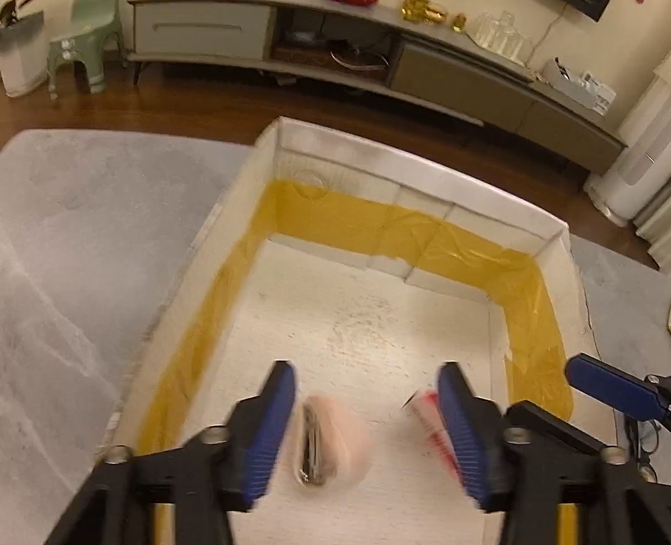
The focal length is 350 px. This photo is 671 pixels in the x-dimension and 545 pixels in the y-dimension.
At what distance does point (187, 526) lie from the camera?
5.0 centimetres

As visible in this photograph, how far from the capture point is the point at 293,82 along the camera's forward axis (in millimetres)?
1387

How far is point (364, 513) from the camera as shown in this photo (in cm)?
18.8

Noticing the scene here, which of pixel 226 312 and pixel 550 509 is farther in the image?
pixel 226 312

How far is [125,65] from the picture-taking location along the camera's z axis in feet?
4.276

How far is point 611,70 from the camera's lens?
112.2cm

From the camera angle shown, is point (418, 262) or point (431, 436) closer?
point (431, 436)

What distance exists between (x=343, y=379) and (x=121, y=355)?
0.556 feet

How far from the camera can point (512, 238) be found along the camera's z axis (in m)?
0.236

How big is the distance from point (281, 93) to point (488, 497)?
1556 mm

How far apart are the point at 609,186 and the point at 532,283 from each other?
1719mm

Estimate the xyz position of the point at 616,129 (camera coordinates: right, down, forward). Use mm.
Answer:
(1465, -785, 1254)

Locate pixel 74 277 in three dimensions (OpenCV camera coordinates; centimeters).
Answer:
(-23.2, 0.3, 24.1)

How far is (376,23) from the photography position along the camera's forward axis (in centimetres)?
98.1

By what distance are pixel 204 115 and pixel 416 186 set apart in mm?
1243

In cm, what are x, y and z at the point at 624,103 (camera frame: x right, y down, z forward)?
(158.1, -97.6, 123.7)

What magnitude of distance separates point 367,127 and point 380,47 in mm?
428

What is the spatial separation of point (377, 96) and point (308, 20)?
500mm

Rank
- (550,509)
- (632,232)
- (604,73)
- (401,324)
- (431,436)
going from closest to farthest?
1. (550,509)
2. (431,436)
3. (401,324)
4. (604,73)
5. (632,232)

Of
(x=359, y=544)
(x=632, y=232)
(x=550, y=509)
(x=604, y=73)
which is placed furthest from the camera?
(x=632, y=232)

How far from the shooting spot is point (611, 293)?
1.224 ft

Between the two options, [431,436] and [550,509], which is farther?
[431,436]

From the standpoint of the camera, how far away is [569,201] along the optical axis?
1384mm
